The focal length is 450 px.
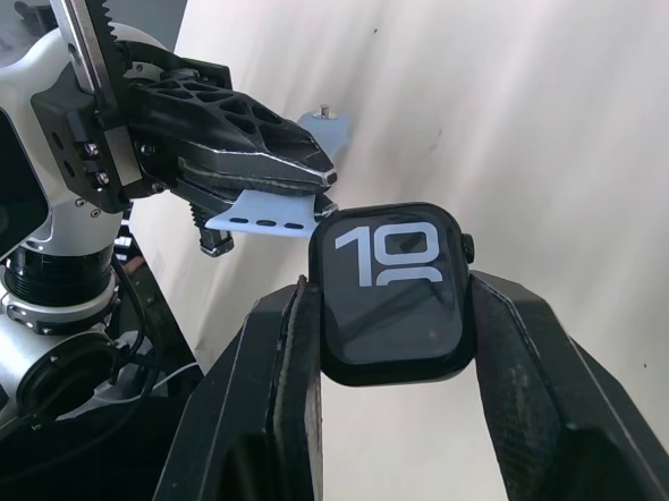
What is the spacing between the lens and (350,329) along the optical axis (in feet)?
0.303

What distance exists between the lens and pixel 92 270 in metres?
0.278

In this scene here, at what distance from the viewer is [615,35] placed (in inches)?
5.77

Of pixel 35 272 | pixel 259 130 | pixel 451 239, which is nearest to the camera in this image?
pixel 451 239

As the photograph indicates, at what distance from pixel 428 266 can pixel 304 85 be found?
0.238 m

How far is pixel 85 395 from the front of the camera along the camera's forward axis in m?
0.306

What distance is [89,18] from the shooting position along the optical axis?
0.410 ft

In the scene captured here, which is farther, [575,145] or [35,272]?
[35,272]

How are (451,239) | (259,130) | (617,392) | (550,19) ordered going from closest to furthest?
(617,392)
(451,239)
(259,130)
(550,19)

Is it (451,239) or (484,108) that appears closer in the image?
(451,239)

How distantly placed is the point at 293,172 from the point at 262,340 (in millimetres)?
58

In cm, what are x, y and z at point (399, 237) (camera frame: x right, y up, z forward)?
(1.4, 0.3, 10.1)

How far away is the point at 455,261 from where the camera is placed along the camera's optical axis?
0.318 ft

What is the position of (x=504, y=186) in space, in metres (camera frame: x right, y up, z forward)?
(0.065, 0.025, 0.172)

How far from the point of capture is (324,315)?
94 millimetres

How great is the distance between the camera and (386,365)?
88 mm

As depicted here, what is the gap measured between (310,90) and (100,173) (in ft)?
0.592

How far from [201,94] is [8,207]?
7.5cm

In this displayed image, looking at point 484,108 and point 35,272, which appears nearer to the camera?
point 484,108

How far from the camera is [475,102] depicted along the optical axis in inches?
7.42

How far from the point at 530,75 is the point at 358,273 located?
122 millimetres

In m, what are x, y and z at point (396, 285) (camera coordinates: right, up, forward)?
(0.013, -0.007, 0.096)

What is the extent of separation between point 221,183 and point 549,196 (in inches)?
4.38
